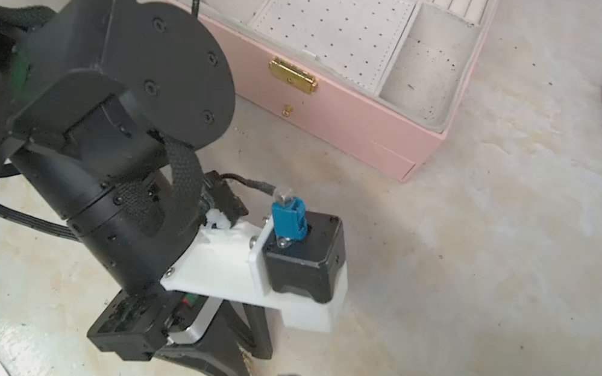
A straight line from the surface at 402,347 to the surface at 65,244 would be 26.3 cm long.
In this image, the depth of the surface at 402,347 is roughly 31.0 cm.
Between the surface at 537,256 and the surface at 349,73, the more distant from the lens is the surface at 537,256.
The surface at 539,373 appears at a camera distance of 31.7 cm.
